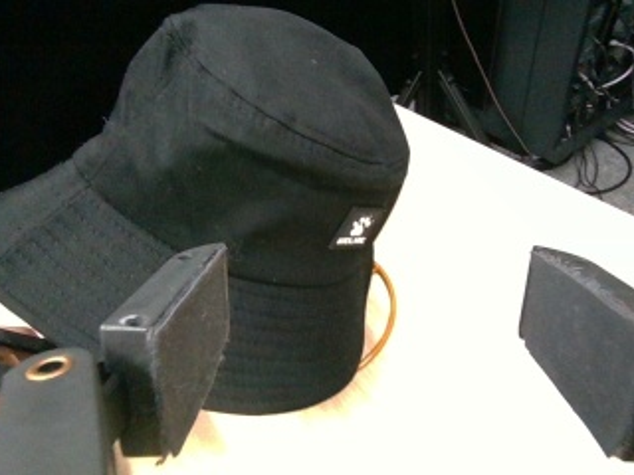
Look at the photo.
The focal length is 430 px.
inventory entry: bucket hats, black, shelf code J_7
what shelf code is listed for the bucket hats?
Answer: shelf code J_7
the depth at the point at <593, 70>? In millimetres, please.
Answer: About 1265 mm from the camera.
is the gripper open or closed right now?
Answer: it's open, with a wide gap between the two fingers.
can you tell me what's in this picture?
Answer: a black bucket hat sits on a pale tabletop between two dark gripper fingers, with a dark background and some cables off to the upper right.
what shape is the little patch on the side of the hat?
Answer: it's roughly a four-sided rectangle.
